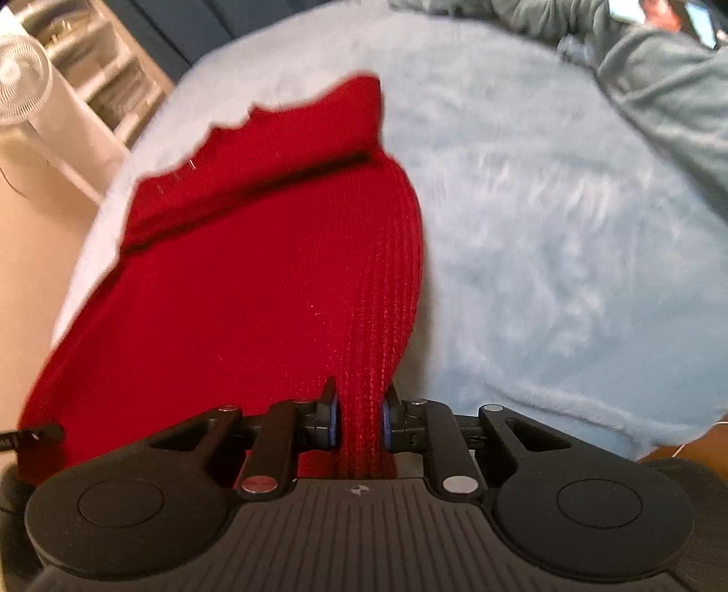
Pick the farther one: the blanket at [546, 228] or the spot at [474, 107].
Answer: The spot at [474, 107].
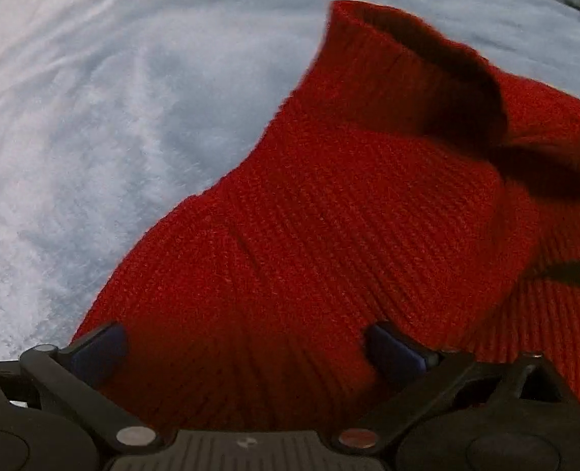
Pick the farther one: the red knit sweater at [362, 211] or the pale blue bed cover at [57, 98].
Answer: The pale blue bed cover.
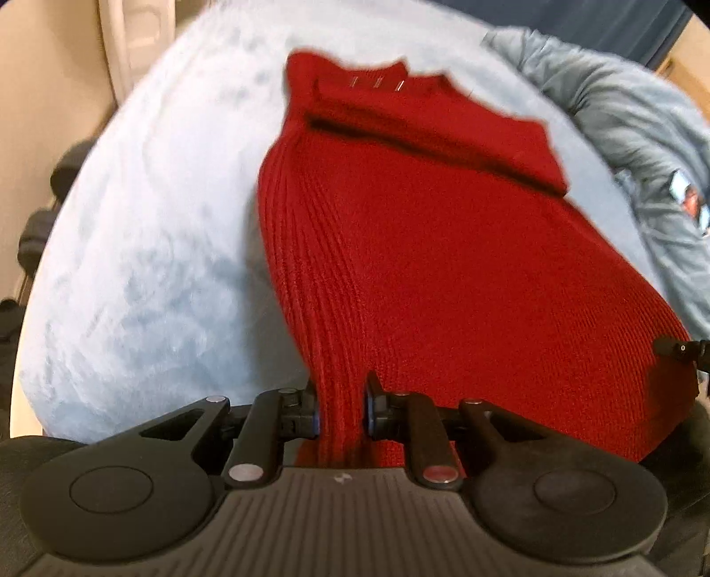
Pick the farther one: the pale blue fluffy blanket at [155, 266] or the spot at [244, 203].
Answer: The spot at [244, 203].
